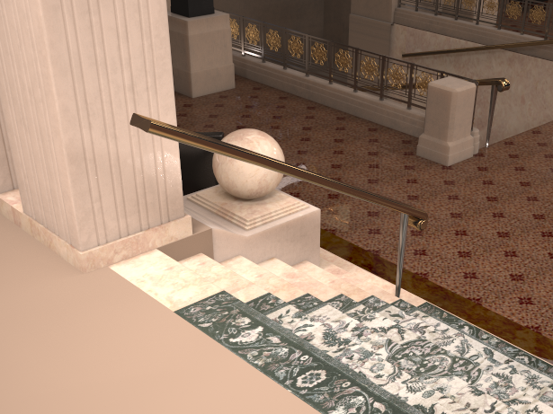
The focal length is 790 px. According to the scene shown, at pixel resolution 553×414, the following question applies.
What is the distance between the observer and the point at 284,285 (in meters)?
4.91

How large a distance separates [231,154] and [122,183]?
779 mm

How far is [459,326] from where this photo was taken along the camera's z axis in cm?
544

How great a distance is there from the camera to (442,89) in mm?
8379

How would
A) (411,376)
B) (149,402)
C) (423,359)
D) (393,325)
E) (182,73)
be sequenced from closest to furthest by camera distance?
(149,402), (411,376), (423,359), (393,325), (182,73)

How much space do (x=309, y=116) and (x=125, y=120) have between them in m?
5.81

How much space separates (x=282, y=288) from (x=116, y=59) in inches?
63.7

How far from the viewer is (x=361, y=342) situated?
4.32 meters

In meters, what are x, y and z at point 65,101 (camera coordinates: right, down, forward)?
(-1.05, -0.52, 4.17)

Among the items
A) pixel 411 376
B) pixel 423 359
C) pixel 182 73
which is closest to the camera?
pixel 411 376

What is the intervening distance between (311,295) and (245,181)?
1036 millimetres

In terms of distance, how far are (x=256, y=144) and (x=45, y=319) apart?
6.49 feet

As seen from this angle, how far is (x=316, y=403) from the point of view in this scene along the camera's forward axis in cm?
343

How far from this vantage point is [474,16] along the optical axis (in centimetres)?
1412

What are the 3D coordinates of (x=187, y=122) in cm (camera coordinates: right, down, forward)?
(-106, -99, 985)

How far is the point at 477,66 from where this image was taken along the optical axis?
44.5 feet

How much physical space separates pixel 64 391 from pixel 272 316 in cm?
124

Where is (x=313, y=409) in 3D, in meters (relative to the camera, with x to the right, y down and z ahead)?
(0.16, 0.88, 3.40)

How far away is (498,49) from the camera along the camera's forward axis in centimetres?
1315

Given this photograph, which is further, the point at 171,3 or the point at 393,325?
the point at 171,3

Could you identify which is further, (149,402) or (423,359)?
(423,359)

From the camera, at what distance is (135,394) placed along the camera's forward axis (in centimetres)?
351

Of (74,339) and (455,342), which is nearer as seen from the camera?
(74,339)
